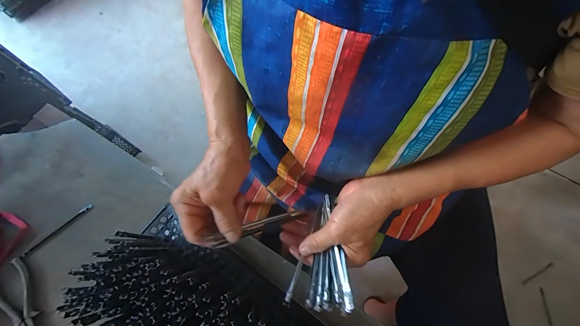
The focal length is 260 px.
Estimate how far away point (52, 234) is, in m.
0.429
